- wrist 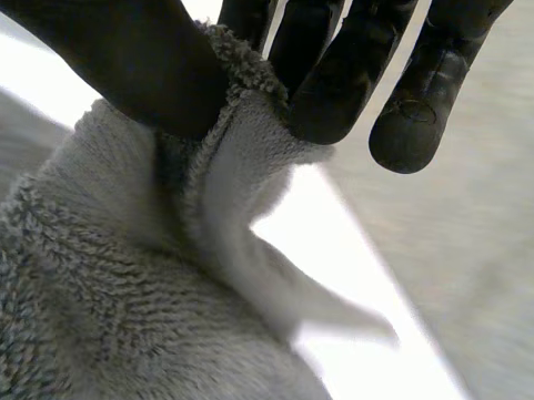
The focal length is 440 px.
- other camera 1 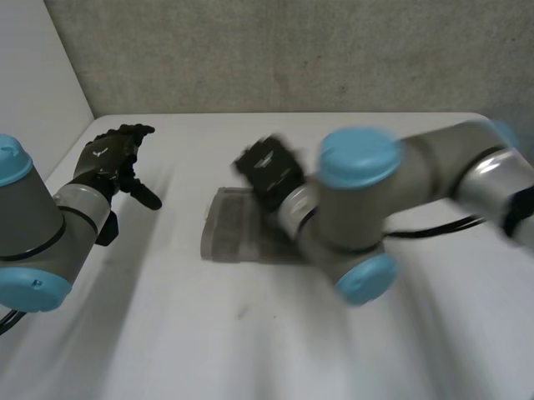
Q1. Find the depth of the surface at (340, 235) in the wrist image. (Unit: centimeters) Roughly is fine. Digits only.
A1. 56

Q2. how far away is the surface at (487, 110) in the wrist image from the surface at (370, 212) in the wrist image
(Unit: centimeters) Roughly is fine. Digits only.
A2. 21

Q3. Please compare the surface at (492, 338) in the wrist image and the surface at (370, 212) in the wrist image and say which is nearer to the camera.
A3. surface at (492, 338) in the wrist image

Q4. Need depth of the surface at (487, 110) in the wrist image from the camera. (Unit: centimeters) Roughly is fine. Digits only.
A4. 56

